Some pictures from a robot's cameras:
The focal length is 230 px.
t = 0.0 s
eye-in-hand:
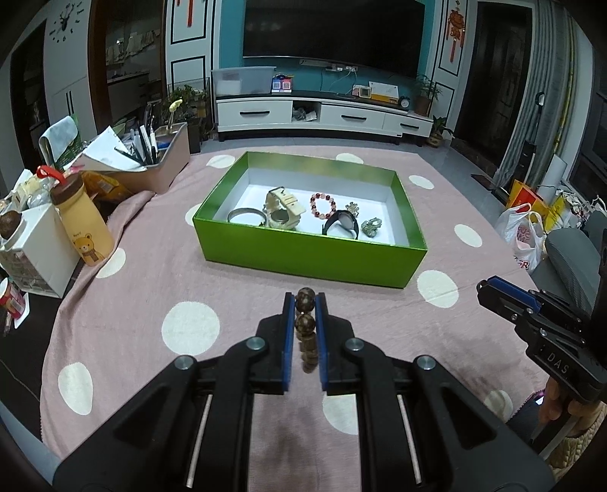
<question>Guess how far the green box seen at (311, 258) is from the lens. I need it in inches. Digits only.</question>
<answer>10.5</answer>
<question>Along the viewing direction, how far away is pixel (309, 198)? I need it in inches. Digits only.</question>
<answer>16.5</answer>
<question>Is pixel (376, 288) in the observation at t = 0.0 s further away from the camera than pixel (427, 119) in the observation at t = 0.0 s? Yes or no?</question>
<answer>no</answer>
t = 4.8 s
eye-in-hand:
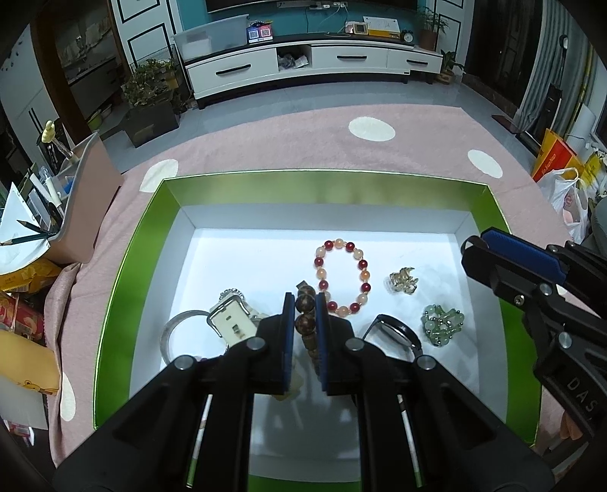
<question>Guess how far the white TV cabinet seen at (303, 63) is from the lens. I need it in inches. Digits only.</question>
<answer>51.5</answer>
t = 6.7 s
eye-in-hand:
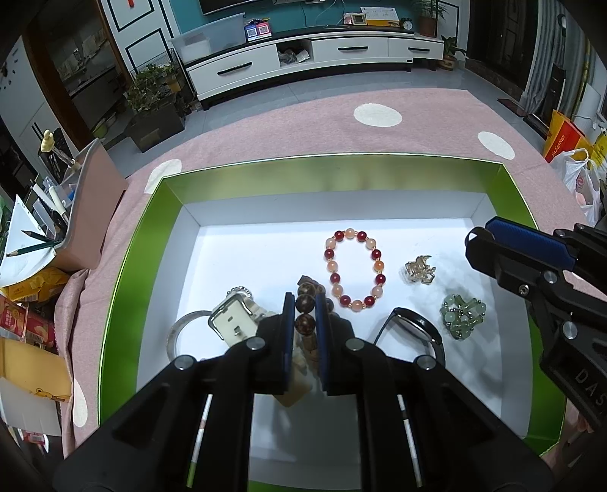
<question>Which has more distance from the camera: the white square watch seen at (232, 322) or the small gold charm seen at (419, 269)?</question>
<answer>small gold charm</answer>
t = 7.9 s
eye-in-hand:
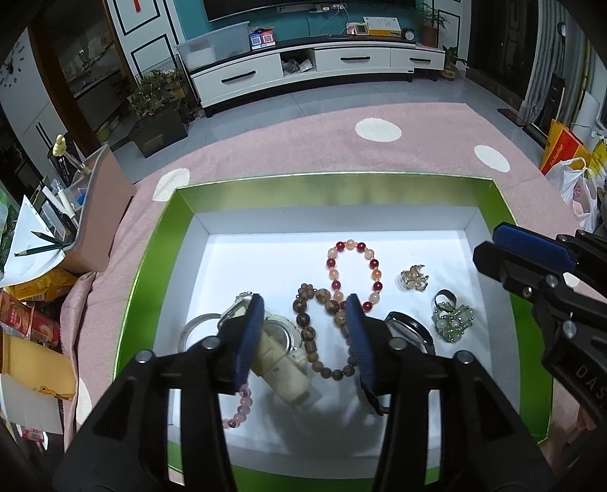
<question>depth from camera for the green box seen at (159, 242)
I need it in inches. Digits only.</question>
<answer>6.2</answer>
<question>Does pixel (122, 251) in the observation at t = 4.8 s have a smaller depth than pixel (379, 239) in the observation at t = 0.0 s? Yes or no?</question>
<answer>yes</answer>
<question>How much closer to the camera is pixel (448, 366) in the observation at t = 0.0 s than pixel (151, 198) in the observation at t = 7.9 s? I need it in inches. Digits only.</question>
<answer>3.5</answer>
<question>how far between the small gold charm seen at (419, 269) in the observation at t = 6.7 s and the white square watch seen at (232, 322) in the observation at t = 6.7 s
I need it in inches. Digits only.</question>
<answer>5.1</answer>
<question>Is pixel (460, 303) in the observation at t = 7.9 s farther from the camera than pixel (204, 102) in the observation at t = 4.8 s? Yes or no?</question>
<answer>no</answer>
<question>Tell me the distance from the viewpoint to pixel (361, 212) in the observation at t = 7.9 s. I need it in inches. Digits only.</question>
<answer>7.5</answer>
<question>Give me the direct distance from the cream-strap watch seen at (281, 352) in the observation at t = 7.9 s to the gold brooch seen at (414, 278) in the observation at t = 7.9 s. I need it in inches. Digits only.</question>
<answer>4.7</answer>
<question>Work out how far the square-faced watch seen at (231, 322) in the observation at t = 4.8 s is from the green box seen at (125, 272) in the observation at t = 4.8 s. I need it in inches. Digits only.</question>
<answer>3.4</answer>
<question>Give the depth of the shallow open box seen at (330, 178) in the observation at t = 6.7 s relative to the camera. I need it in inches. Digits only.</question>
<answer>6.2</answer>
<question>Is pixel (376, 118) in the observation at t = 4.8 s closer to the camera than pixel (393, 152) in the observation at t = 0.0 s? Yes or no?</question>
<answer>yes</answer>
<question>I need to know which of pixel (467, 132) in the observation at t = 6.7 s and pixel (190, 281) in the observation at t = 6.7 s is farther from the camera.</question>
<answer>pixel (467, 132) in the observation at t = 6.7 s</answer>
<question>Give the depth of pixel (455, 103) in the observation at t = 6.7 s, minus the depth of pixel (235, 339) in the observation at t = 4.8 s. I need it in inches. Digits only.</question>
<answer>7.5</answer>
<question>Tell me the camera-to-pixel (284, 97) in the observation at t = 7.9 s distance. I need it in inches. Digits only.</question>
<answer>56.4</answer>
